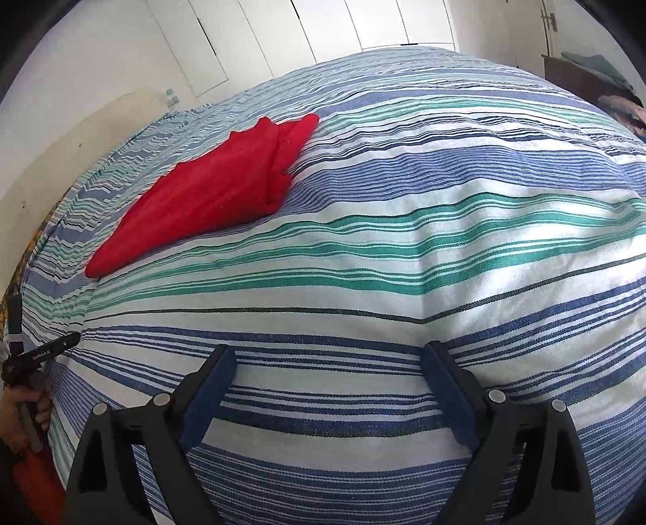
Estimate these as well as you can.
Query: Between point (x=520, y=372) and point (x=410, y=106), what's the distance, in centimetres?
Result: Straight line: 28.7 centimetres.
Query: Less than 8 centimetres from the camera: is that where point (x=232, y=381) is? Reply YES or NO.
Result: NO.
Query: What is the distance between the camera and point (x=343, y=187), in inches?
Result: Roughly 6.7 inches from the viewpoint.
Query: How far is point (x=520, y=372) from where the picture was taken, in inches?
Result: The camera is 2.8 inches from point (x=520, y=372).
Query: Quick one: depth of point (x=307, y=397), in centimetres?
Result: 9.2 centimetres.
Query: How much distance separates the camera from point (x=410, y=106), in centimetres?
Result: About 23.1 centimetres.
